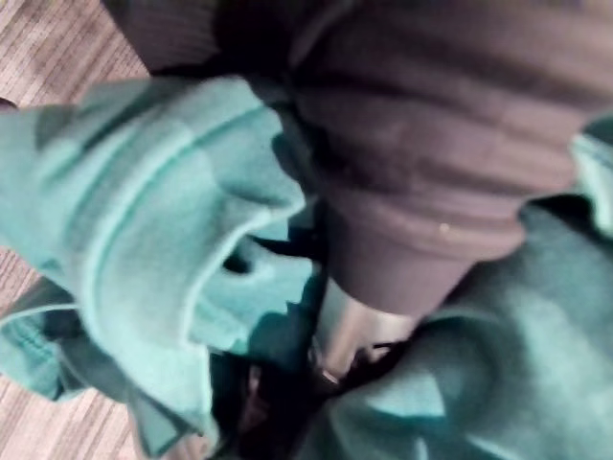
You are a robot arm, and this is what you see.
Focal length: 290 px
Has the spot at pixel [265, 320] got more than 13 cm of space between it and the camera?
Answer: no
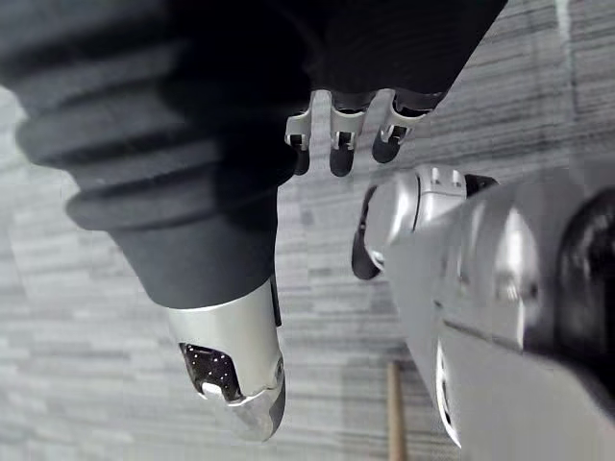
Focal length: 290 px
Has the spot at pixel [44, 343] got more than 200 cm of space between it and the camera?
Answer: no
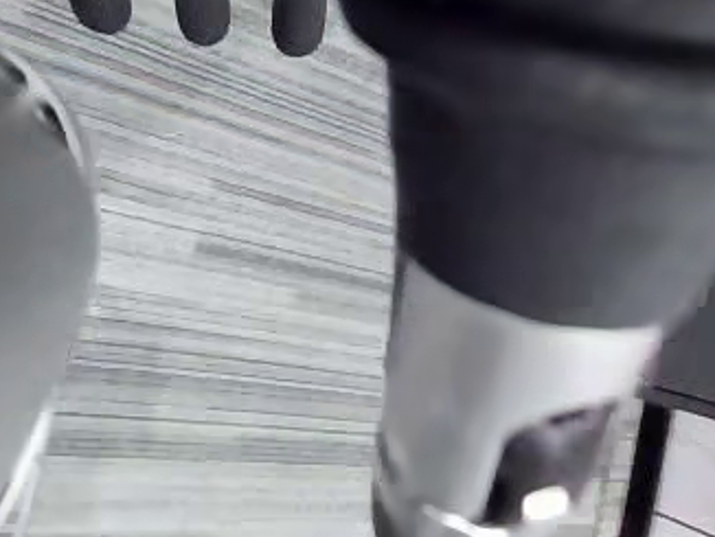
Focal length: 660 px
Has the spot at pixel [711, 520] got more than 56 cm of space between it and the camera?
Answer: yes
